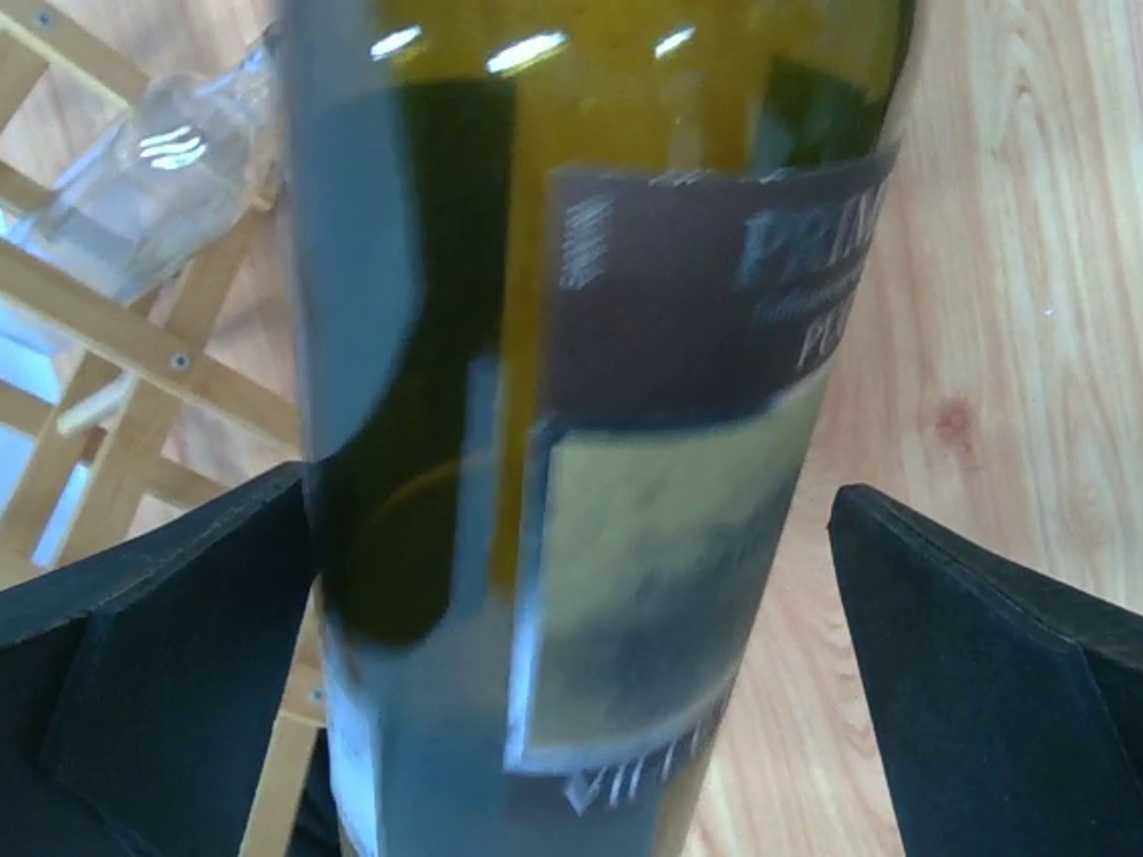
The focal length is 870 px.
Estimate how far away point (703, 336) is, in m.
0.082
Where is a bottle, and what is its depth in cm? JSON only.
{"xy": [174, 172], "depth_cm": 34.3}
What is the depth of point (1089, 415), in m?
0.252
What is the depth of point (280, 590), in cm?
12.9
